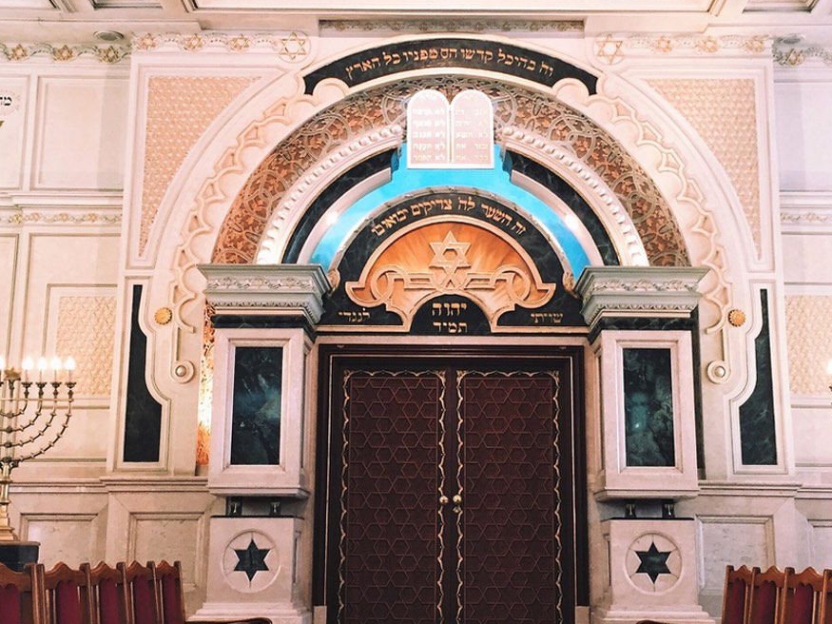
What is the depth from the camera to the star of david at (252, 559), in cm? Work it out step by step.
Edge pixels: (253, 538), (253, 580)
Physical size parallel to the image plane ≈ 26.7 cm
Apparent size = 580 - 538 = 42 px
Focal length ≈ 970 px
Distance = focal length × physical size / apparent size = 970 × 26.7 / 42 = 616.6 cm
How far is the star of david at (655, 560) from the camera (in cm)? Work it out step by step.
Edge pixels: (654, 542), (654, 584)
Physical size parallel to the image plane ≈ 27.5 cm
Apparent size = 584 - 542 = 42 px
Distance = focal length × physical size / apparent size = 970 × 27.5 / 42 = 635.1 cm
